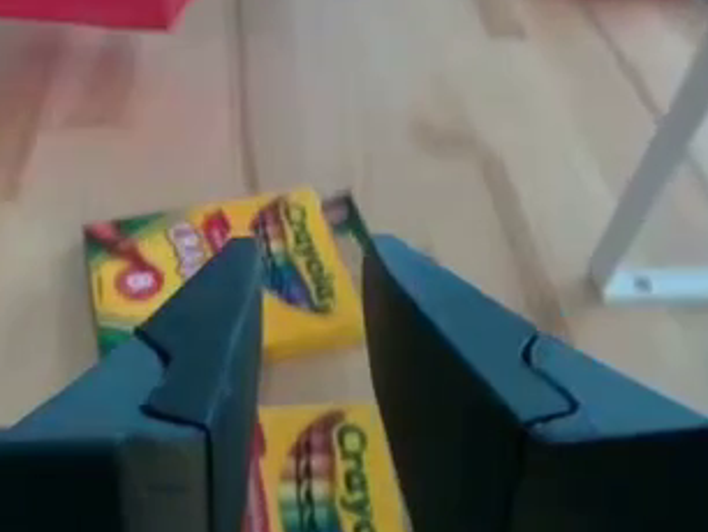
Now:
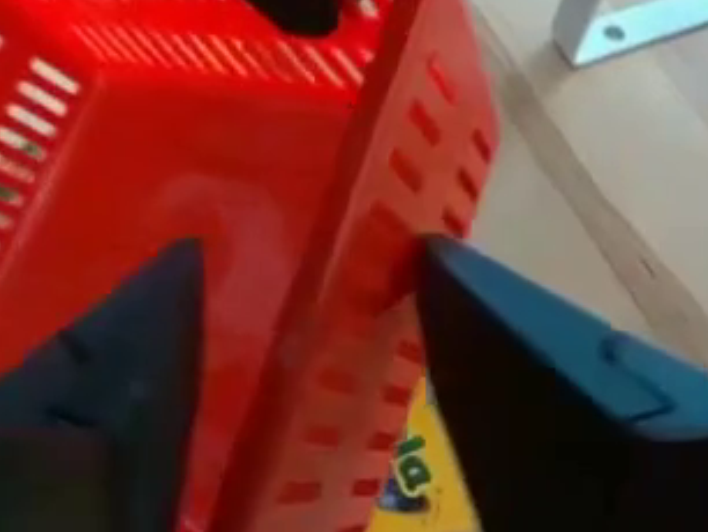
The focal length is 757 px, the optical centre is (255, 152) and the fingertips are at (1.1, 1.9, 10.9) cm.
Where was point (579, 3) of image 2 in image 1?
[612, 247]
